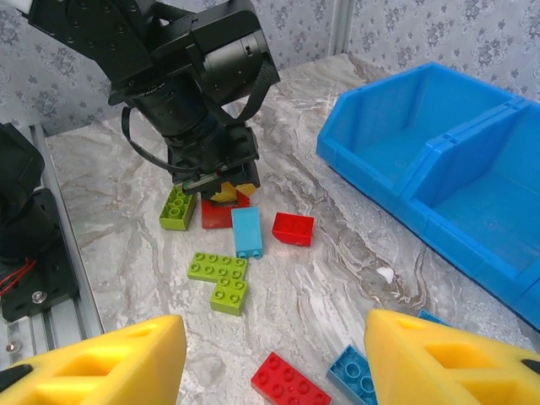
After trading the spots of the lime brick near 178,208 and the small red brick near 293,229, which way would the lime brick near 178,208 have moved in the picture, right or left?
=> right
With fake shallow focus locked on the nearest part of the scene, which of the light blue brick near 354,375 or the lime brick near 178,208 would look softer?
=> the lime brick
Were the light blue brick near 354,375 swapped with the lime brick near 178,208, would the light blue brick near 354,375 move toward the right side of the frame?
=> no
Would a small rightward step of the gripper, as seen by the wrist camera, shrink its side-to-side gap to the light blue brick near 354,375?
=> yes
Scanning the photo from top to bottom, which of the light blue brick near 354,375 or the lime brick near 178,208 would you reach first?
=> the lime brick
